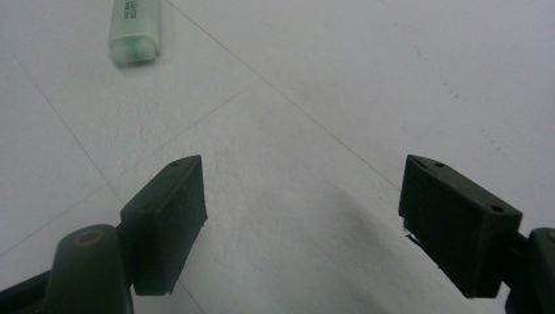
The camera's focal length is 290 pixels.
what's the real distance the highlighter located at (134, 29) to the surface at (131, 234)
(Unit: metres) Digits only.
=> 0.129
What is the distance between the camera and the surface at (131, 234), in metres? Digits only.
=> 0.065
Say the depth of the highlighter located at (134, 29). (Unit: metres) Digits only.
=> 0.151
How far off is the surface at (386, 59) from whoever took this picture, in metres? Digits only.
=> 0.170
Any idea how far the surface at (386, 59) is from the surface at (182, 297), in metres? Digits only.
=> 0.163
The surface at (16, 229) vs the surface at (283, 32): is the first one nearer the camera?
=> yes
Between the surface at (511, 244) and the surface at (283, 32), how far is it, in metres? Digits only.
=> 0.157
